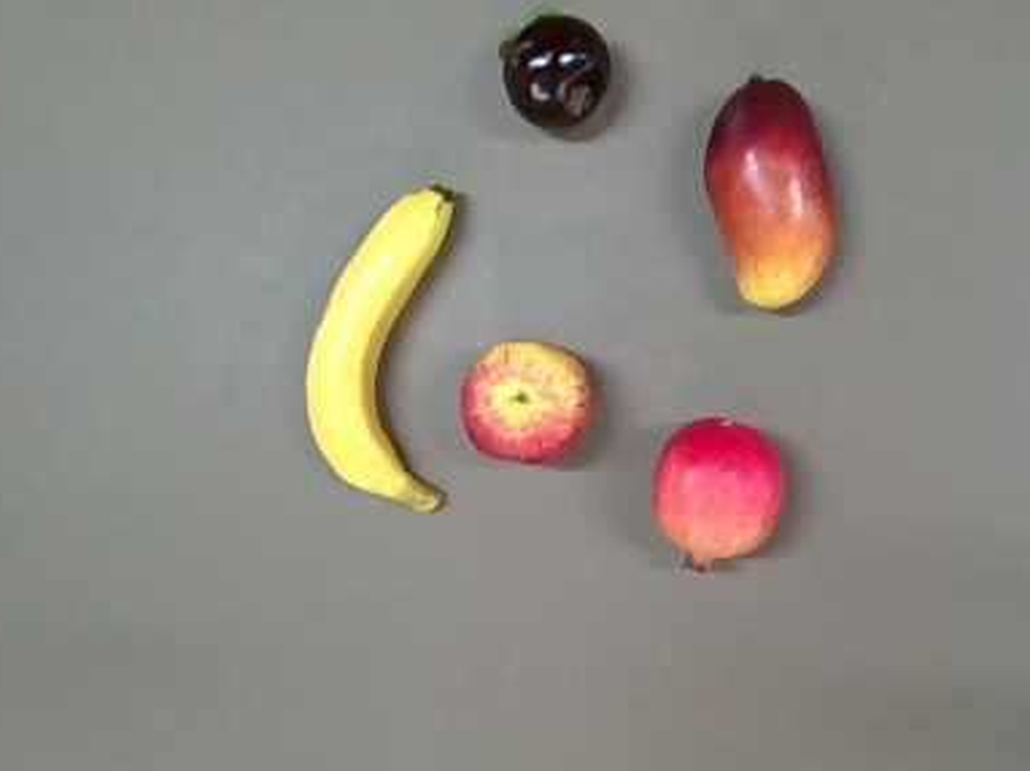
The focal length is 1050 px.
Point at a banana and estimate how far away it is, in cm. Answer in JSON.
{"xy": [376, 284], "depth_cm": 60.3}
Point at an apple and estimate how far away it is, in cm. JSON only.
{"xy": [527, 386], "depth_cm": 57.5}
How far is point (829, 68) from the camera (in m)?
0.600
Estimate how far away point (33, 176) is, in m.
0.655
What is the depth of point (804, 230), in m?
0.564
